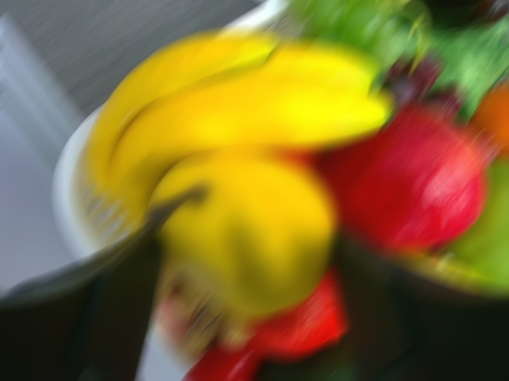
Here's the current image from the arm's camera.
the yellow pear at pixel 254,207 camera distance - 4.5 inches
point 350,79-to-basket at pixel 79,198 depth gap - 2.8 inches
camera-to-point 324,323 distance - 6.4 inches
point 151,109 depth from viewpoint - 5.8 inches
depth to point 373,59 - 6.6 inches
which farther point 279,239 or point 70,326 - point 279,239
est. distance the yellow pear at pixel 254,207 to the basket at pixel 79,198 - 6.2 inches
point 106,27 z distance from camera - 10.2 inches
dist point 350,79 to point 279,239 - 3.3 inches
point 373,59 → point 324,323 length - 5.6 inches
